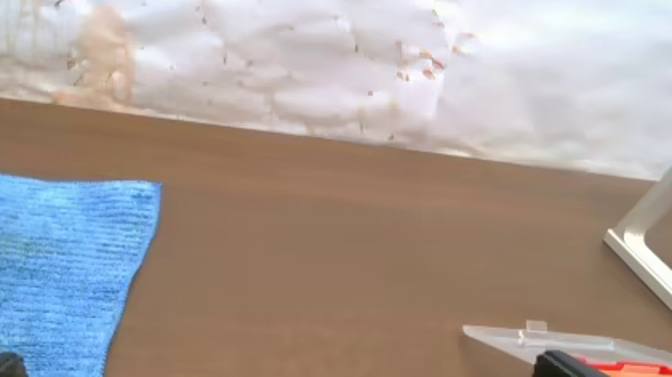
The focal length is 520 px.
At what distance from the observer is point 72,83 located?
0.55 metres

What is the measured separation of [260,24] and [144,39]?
126 millimetres

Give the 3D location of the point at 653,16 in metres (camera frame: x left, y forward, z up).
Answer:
(-0.361, 0.647, 0.198)

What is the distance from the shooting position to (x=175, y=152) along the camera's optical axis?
1.685 ft

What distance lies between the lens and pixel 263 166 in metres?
0.53

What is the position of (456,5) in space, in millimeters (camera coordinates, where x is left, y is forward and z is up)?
(-130, 594, 202)

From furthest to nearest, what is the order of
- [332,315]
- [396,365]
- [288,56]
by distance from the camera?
1. [288,56]
2. [332,315]
3. [396,365]

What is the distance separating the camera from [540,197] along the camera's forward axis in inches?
24.51

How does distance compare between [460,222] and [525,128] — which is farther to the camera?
[525,128]

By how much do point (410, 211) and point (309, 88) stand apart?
0.627 ft

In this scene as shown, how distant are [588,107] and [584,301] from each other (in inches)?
12.54

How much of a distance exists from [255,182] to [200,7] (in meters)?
0.20

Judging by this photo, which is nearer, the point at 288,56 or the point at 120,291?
the point at 120,291

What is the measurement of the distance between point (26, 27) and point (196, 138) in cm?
21.4

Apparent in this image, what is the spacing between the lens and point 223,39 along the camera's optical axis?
1.832ft

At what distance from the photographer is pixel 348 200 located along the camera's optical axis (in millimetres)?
512

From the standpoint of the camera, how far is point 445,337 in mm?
373

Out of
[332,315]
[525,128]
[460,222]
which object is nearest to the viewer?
[332,315]

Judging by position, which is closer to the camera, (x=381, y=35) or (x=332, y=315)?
(x=332, y=315)

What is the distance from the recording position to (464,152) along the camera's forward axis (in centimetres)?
68.3

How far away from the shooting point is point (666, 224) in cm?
63.3

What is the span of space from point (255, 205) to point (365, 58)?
0.24 meters

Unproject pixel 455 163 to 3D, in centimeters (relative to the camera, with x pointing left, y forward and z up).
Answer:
(-14.0, 64.8, 3.0)
